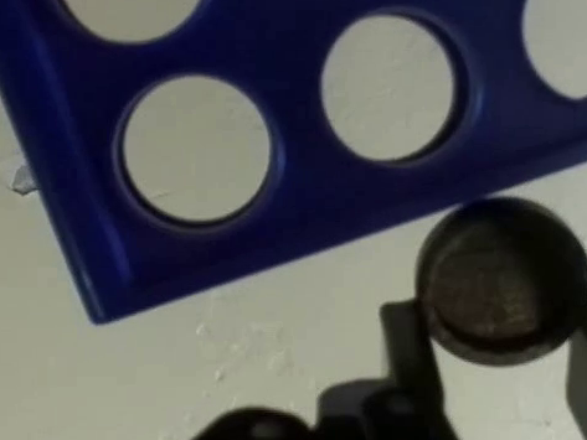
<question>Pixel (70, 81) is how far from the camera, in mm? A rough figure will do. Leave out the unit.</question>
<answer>147</answer>
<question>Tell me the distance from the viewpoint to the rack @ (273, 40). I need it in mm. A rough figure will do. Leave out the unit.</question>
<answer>149</answer>
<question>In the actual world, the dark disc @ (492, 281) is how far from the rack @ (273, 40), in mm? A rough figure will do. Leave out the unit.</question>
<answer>59</answer>
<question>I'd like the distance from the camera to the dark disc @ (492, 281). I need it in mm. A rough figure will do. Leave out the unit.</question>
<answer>165</answer>
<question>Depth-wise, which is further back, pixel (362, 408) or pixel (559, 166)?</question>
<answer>pixel (559, 166)</answer>
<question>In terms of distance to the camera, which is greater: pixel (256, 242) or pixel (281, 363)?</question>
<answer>pixel (281, 363)</answer>
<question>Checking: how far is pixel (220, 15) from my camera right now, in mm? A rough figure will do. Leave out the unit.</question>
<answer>148</answer>
